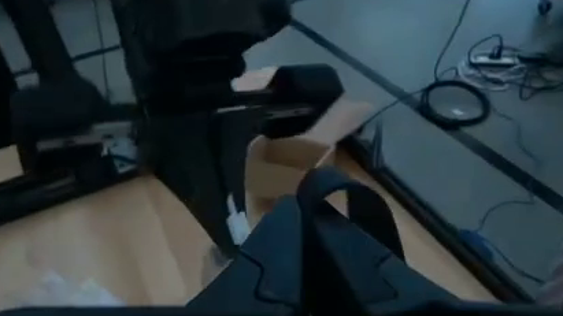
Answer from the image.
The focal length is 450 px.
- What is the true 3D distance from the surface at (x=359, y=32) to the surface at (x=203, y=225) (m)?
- 2.537 metres
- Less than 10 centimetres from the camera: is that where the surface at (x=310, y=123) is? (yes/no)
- no
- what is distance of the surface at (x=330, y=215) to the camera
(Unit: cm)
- 9.2 centimetres
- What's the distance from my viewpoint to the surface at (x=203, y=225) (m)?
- 0.240 metres
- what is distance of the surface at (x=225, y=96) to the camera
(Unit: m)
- 0.250 metres
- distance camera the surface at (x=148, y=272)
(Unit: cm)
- 53.7 centimetres
